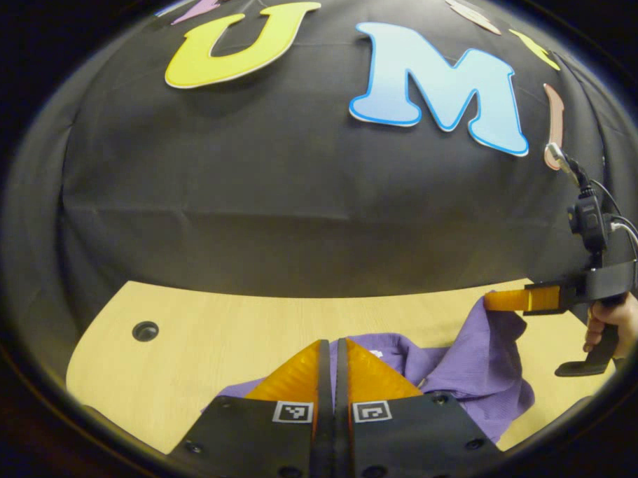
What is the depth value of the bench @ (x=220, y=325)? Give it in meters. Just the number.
0.40
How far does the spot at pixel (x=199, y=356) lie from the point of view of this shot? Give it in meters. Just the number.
0.32
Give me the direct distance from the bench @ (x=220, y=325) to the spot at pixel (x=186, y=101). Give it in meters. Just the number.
0.47
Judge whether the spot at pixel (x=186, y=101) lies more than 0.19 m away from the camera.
Yes
